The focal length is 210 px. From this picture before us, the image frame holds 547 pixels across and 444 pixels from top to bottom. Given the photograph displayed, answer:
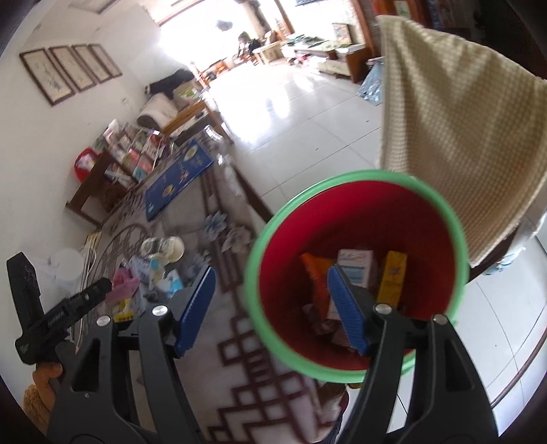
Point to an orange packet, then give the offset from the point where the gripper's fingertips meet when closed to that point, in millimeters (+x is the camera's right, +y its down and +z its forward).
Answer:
(316, 277), offset (63, 54, 158)

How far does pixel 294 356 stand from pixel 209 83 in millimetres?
5651

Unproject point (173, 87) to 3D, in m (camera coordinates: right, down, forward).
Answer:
(-1.559, -2.000, 2.627)

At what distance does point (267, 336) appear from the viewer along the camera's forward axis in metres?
0.174

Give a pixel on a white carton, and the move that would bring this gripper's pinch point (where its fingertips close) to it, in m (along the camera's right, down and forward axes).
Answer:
[356,265], offset (0.122, 0.039, 0.157)

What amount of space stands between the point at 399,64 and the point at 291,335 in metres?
0.472

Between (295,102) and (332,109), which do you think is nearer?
(332,109)

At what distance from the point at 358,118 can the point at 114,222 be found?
1819mm

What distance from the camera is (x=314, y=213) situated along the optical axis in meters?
0.289

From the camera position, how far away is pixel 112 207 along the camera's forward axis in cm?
100.2

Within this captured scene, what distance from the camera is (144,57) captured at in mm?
2188

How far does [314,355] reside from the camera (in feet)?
0.557

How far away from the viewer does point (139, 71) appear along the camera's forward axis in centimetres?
232.3

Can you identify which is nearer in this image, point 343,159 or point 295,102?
point 343,159

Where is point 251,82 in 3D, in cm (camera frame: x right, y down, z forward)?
(-35.4, -231.6, 317.0)

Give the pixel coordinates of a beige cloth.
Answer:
(458, 137)

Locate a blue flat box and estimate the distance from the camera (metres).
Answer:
[178,174], 0.566 metres

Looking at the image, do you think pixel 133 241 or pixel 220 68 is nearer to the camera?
pixel 133 241

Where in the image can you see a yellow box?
(395, 277)

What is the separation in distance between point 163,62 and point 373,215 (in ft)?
12.607

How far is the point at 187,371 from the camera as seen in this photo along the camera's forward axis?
0.240 m

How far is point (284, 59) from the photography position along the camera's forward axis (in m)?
3.389
